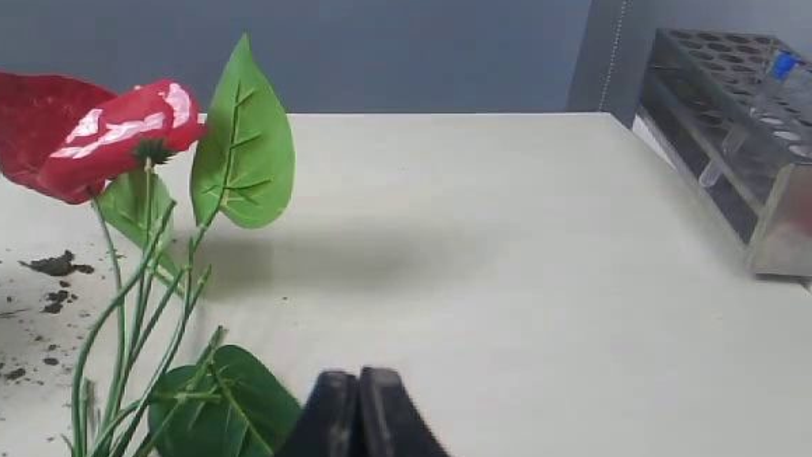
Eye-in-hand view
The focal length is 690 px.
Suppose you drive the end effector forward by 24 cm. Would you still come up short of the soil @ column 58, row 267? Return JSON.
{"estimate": true}
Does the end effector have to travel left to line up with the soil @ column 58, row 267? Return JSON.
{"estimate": true}
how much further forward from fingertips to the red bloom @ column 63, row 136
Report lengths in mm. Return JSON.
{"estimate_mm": 345}
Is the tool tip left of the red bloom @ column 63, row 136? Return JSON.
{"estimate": false}
